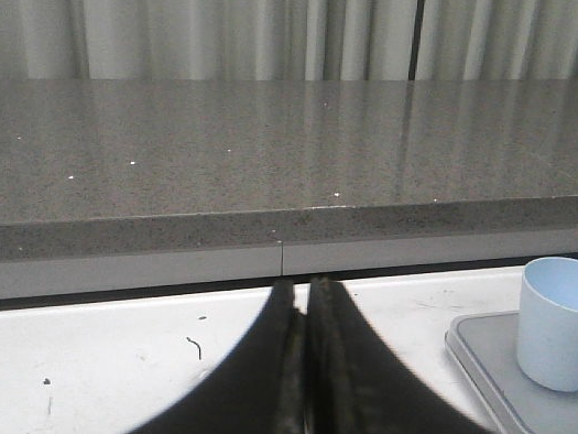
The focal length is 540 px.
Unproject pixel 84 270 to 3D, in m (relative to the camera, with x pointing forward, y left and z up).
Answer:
(0.565, 0.208, -0.054)

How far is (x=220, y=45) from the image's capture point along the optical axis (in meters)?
1.12

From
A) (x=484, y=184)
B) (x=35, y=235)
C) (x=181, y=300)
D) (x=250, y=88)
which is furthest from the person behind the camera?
(x=250, y=88)

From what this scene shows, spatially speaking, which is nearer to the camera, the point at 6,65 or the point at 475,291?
the point at 475,291

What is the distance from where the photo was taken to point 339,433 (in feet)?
0.23

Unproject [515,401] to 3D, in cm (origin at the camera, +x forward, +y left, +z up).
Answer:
(41.0, -17.1, -13.9)

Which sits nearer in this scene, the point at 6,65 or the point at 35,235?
the point at 35,235

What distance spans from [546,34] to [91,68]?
1.01 m

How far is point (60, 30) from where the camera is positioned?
3.467 feet

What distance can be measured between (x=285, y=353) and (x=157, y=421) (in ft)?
0.09

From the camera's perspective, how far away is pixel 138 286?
0.59m

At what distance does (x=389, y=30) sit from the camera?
1.14m

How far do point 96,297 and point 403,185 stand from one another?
1.191 feet

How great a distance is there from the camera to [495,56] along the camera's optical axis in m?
1.22

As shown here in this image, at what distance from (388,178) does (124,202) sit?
0.996 ft

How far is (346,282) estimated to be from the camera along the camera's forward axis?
61.6 cm

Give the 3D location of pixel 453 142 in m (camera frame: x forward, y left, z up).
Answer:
(0.786, -0.242, 0.110)

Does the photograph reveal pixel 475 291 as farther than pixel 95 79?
No

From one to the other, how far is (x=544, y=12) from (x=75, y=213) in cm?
111.0

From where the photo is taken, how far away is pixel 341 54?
1.16 m

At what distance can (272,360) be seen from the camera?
0.09 metres

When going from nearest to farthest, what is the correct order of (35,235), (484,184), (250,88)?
(35,235), (484,184), (250,88)

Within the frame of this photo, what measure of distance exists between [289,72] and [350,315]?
1.12 metres
